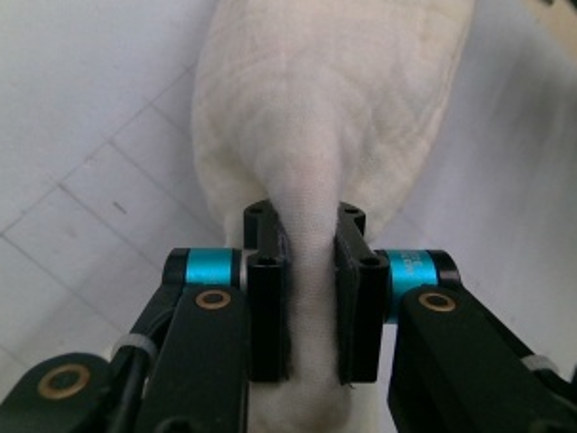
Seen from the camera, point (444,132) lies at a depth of 7.9 inches.
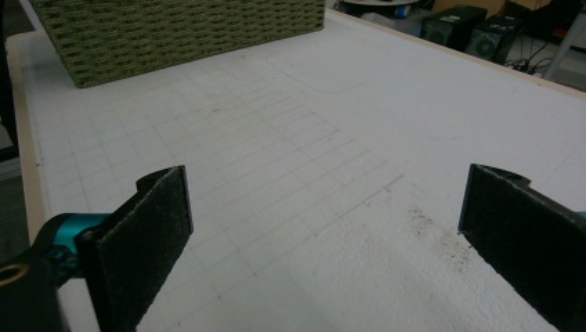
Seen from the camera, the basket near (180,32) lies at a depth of 15.2 inches.
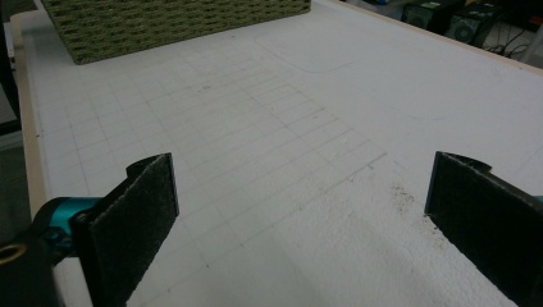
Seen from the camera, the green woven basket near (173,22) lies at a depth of 15.0 inches.
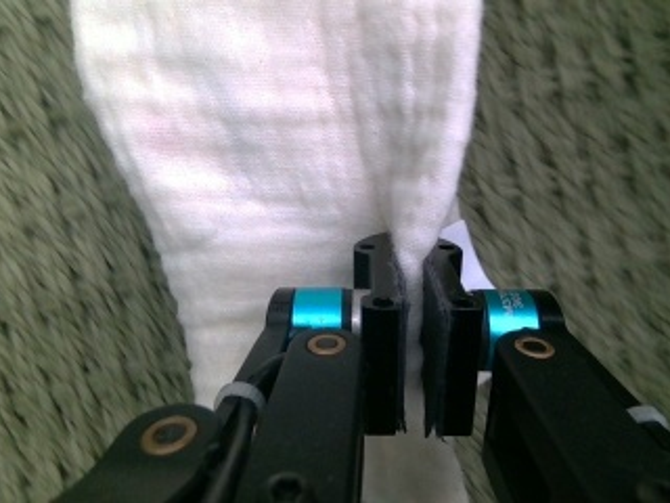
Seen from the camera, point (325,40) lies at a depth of 3.7 inches.
